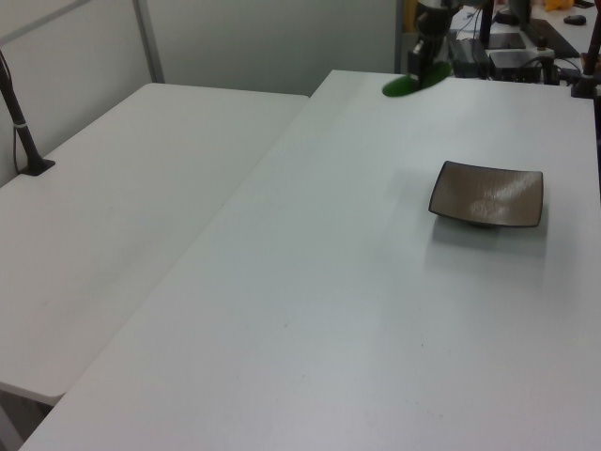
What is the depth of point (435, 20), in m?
1.103
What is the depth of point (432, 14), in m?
1.097
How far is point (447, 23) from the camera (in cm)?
111.4
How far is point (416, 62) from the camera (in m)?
1.146
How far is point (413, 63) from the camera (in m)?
1.153
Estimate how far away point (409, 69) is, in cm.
117.4
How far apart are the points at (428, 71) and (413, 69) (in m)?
0.075
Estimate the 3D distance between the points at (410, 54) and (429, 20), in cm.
7.1
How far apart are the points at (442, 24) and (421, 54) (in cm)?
6.7
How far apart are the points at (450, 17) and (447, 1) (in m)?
0.045
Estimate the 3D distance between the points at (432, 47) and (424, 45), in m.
0.025
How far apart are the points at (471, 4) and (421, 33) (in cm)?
17.2
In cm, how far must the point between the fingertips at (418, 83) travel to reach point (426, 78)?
2.3
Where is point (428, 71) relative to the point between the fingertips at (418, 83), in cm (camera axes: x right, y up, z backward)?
2.1, 2.3, 0.7
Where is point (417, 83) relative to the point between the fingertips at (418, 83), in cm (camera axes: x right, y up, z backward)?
-0.9, -0.8, 3.2
